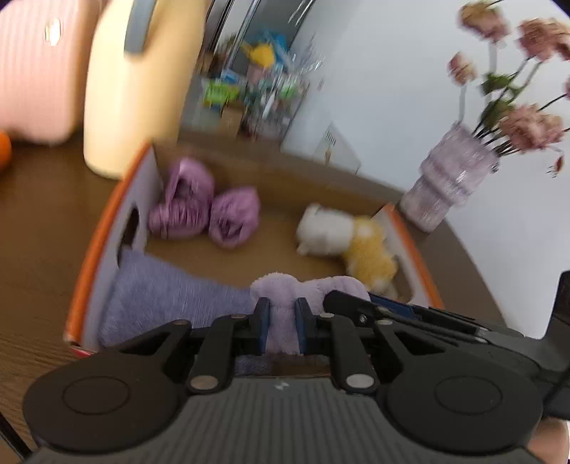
How far is the cream suitcase at x=139, y=82 from me, looking through this camera? Answer in centimeters.
20.5
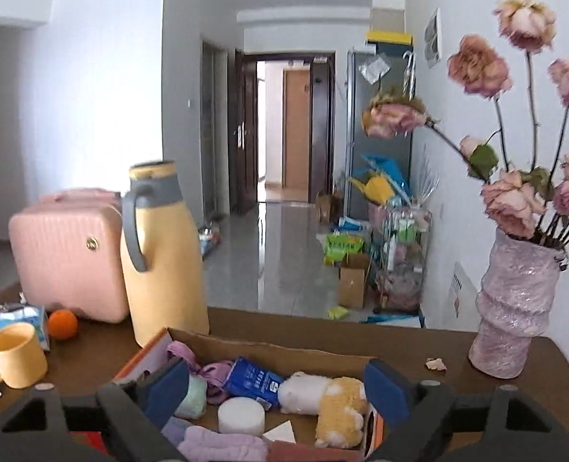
How far is the cardboard carton at x=353, y=281 from me, looking through this camera? Answer in centimeters.
212.7
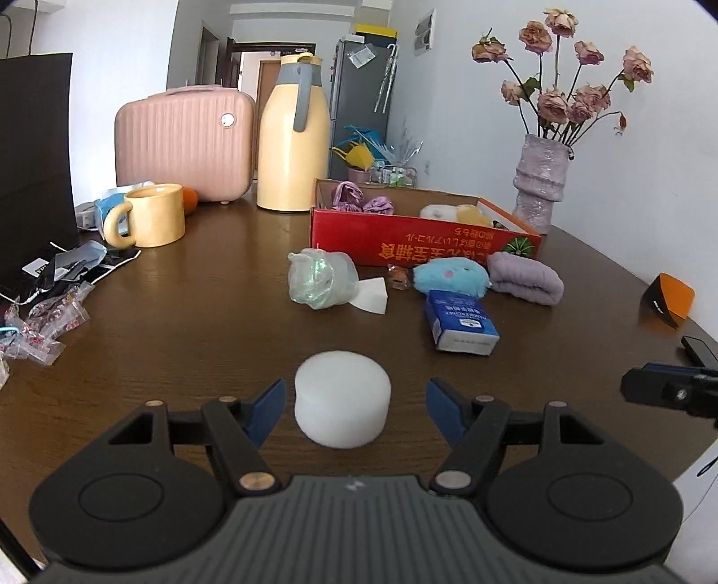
How far is the blue plush at x=451, y=279 from me, looking through this camera? Answer in centimeters.
33.9
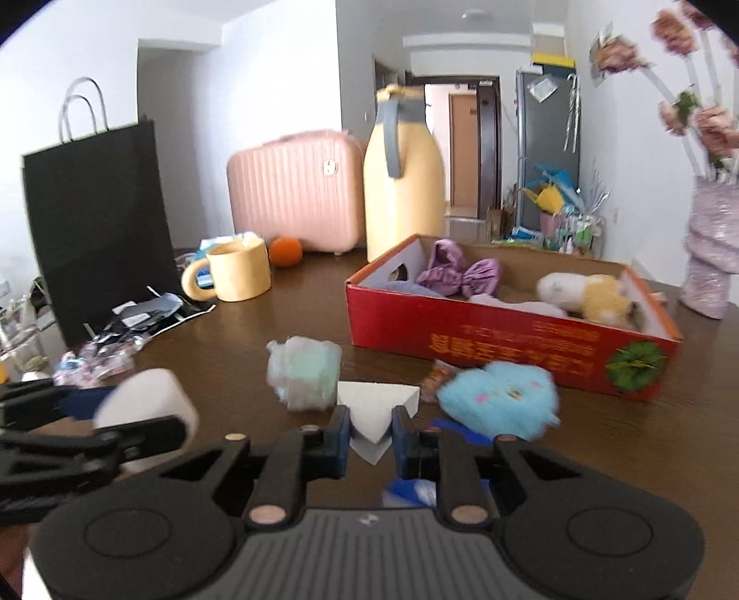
How far is the yellow mug at x=235, y=273 from me, looking through this camera? Answer in centimeters.
46.5
